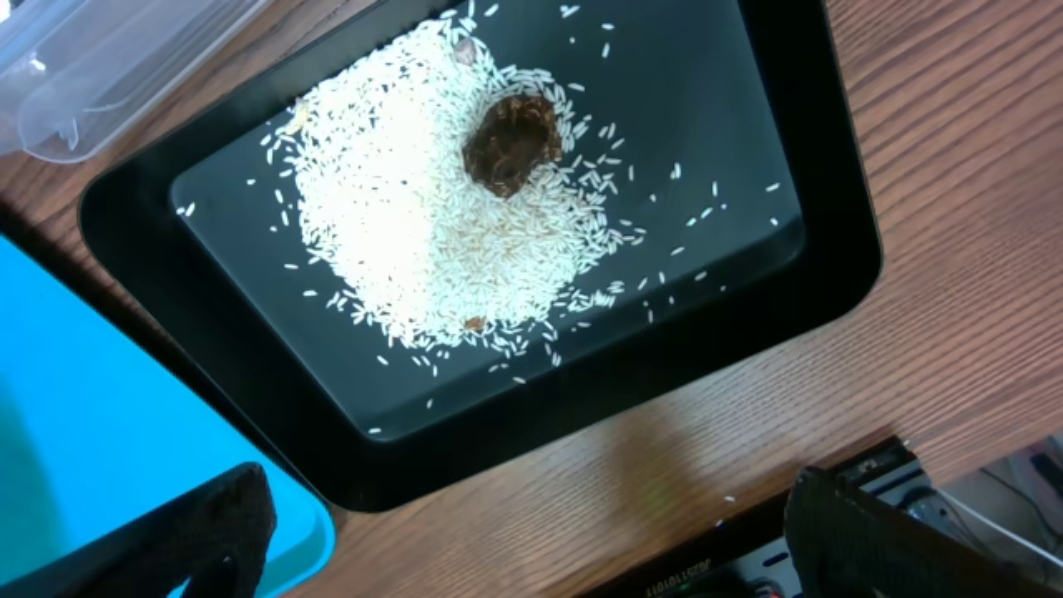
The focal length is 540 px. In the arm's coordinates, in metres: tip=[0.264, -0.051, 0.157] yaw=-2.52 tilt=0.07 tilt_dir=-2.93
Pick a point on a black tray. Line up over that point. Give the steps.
Black tray: pixel (794, 268)
Spot straight below the gripper: (506, 219)
Gap right in the image ~ 0.136 m
Gap up in the image ~ -0.027 m
Image right, in the arm's axes = (cos(yaw), sin(yaw)) = (cos(-2.52), sin(-2.52)) = (-0.813, -0.582)
Image up, in the arm's axes = (-sin(yaw), cos(yaw)) = (0.582, -0.813)
Move = gap right * image right + gap up * image up = 0.136 * (-0.813, -0.582) + (-0.027) * (0.582, -0.813) = (-0.126, -0.057) m
Goal = tip + move = (0.264, -0.051) + (-0.126, -0.057) = (0.138, -0.108) m
Length of the move = sqrt((-0.126)**2 + (-0.057)**2) = 0.138 m
Lined up before moving (within 0.02 m)? 0.138 >= 0.02, so no
